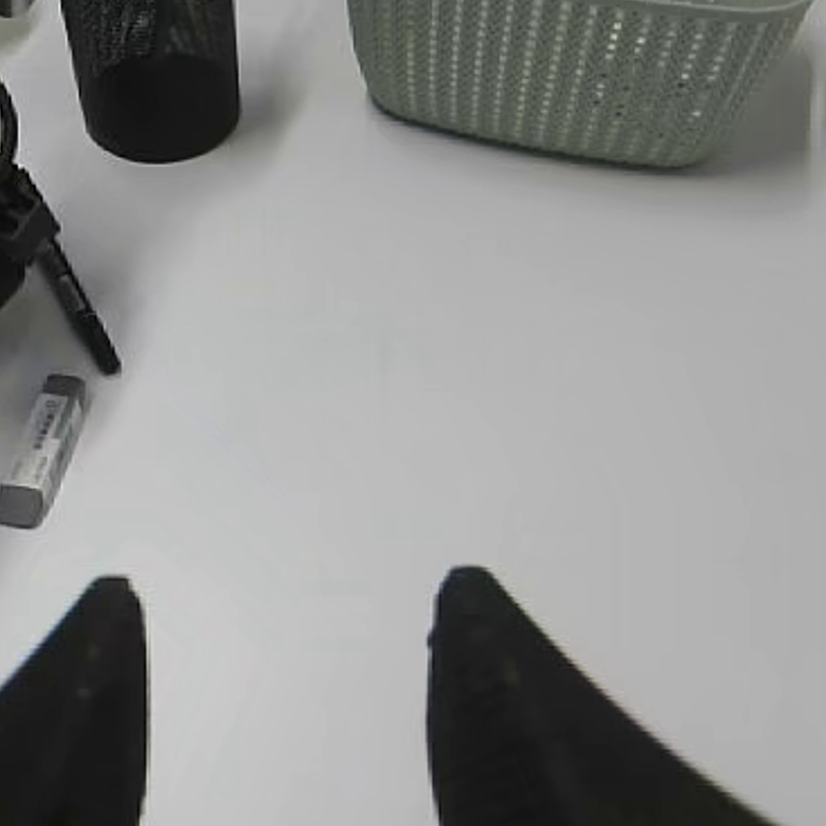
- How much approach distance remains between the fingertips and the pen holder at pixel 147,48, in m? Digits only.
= 0.395
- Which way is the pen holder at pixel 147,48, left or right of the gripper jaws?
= left
